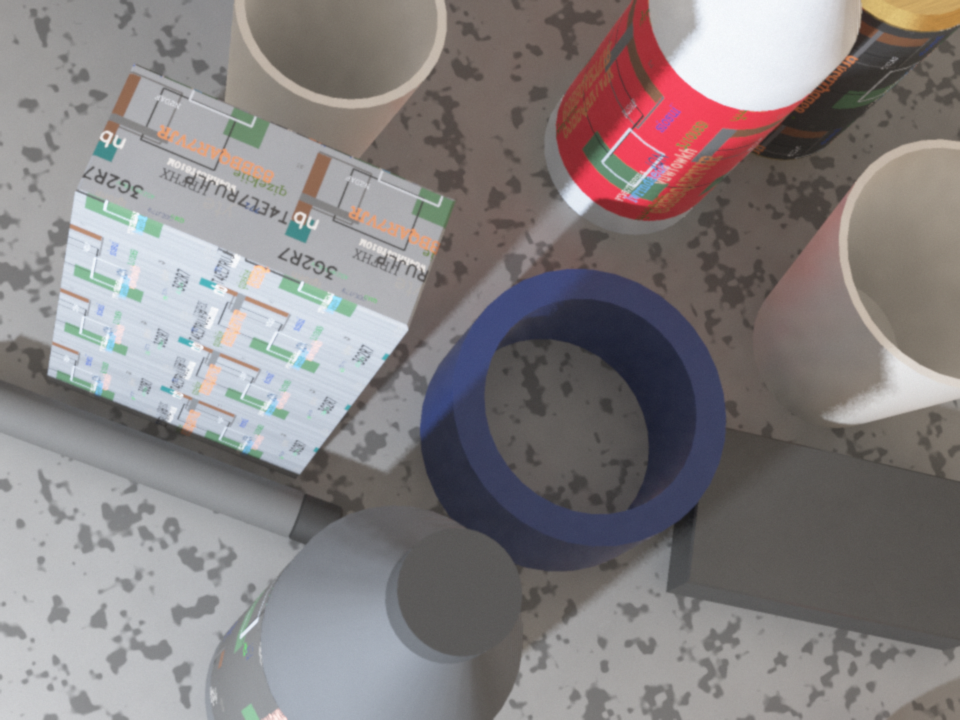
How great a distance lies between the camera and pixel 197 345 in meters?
0.540

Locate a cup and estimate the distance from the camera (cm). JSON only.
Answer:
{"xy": [332, 63], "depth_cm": 65.3}

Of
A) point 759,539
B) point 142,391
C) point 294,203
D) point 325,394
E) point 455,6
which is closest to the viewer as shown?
point 294,203

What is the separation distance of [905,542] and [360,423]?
20.3 cm

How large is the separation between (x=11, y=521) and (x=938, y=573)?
33.0 centimetres

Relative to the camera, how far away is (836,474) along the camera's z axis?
669mm

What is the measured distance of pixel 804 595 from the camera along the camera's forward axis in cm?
65.2

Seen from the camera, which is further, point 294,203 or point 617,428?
point 617,428

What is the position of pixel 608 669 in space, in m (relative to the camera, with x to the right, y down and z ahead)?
(0.045, 0.110, 0.648)

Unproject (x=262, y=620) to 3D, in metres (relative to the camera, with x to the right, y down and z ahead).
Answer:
(-0.059, 0.071, 0.495)

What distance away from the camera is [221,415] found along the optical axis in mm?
596

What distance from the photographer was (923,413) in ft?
2.332

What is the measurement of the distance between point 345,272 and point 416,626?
0.102 meters

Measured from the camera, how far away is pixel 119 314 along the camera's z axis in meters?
0.537

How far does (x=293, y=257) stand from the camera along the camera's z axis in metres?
0.472

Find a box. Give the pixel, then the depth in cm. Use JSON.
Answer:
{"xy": [235, 274], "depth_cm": 47.9}

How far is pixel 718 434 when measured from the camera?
0.632 meters

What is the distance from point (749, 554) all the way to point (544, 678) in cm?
8.5

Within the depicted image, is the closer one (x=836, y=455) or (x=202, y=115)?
(x=202, y=115)
